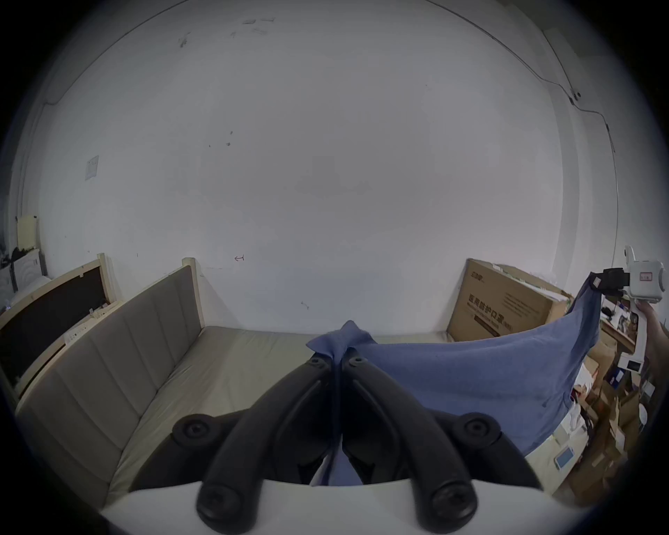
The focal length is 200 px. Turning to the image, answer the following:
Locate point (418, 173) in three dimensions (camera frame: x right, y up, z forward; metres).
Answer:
(0.407, 0.460, 0.840)

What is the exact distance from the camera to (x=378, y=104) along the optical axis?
2.365ft

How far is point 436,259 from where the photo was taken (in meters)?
0.983

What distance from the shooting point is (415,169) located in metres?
0.833

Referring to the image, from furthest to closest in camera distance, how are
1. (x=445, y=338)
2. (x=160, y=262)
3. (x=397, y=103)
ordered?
(x=445, y=338)
(x=160, y=262)
(x=397, y=103)

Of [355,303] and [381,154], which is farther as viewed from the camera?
[355,303]

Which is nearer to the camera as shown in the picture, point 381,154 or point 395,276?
point 381,154

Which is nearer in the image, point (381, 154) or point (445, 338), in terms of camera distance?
point (381, 154)

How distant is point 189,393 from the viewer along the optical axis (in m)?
0.508

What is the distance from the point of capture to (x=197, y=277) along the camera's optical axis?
2.900 feet

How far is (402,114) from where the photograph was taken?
74.1 cm

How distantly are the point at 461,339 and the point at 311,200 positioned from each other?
1144mm

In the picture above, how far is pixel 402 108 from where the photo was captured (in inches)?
28.76

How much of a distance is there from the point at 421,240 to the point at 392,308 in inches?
15.52

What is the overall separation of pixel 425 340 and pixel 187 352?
125.7 centimetres

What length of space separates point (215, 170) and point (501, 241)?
168.7 cm

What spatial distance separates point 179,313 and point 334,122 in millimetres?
1109

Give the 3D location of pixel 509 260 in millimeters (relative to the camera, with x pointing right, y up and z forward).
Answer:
(1233, 58, 1039)

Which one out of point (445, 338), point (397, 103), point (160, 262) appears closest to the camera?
point (397, 103)

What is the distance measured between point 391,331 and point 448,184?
34.36 inches

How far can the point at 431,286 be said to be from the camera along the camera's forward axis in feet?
3.374

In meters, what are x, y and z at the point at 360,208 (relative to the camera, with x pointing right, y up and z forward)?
(0.115, 0.275, 0.869)

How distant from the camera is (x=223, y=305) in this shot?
944mm
